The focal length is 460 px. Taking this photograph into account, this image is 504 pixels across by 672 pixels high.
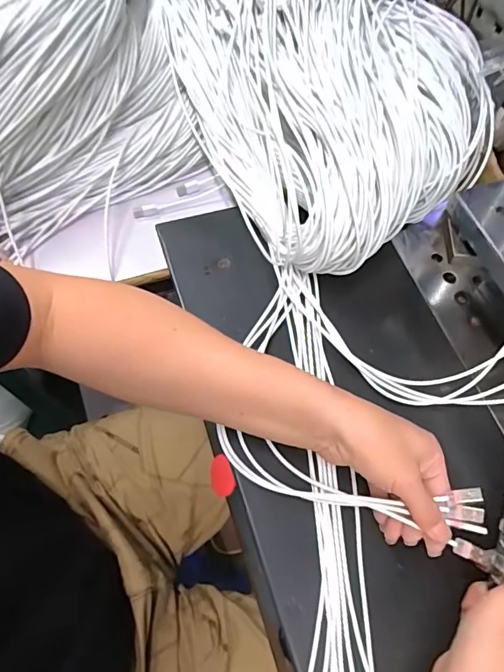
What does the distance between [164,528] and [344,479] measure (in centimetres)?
29.8

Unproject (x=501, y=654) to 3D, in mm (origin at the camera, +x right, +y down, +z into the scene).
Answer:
(158, 201, 278)

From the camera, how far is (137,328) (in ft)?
1.181

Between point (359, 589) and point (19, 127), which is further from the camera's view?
point (19, 127)

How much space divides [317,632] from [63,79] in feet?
1.920

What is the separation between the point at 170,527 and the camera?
23.29 inches

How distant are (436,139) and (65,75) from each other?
39.6 centimetres

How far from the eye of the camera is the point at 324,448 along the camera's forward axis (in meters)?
0.359

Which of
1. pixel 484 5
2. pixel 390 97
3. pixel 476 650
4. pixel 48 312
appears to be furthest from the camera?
pixel 484 5

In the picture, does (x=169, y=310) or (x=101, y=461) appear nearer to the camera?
(x=169, y=310)

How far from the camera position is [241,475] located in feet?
1.332

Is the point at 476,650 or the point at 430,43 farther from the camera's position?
the point at 430,43

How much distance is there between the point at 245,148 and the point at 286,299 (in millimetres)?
187

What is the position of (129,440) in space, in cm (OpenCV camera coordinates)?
(-14.8, 12.7, 56.8)

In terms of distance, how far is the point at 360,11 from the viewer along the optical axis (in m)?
0.485

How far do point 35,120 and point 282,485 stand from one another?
1.513 ft

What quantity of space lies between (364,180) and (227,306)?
0.185m

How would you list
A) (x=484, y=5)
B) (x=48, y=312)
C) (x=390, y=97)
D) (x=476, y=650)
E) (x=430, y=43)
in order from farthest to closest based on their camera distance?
1. (x=484, y=5)
2. (x=430, y=43)
3. (x=390, y=97)
4. (x=48, y=312)
5. (x=476, y=650)

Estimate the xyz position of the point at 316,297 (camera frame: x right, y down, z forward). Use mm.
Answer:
(69, -40, 492)

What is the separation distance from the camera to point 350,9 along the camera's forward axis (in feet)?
1.583

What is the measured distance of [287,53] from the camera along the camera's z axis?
1.698 ft

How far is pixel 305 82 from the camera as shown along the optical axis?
0.478 metres

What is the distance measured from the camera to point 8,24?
0.490 meters
